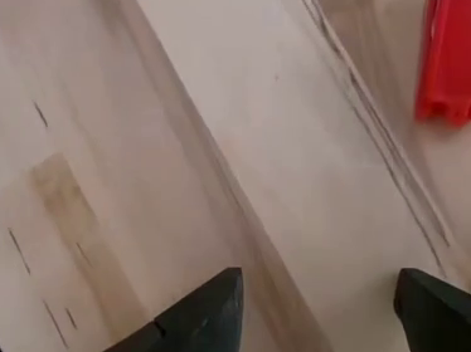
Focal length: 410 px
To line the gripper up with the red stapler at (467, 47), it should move 29 mm to the right and 59 mm up.
